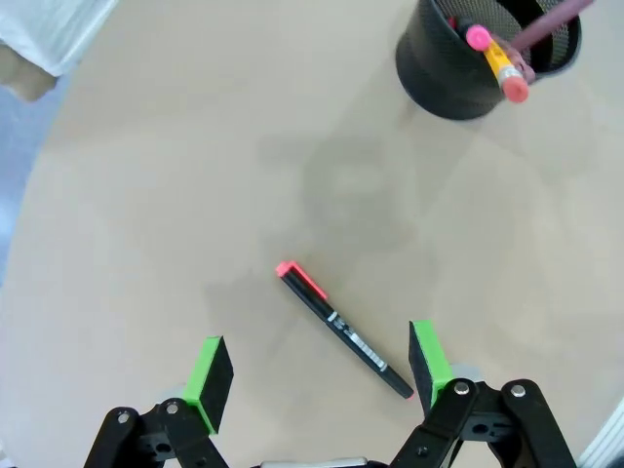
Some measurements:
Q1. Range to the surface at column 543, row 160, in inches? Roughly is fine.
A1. 8 in

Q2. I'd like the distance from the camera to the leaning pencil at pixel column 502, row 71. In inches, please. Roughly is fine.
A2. 3 in

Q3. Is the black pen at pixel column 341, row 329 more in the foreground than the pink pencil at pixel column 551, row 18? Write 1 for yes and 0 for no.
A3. 0

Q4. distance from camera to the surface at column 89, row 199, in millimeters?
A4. 245 mm

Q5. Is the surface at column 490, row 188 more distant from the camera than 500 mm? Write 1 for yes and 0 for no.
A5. 0

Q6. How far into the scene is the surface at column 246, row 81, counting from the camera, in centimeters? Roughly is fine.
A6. 23 cm

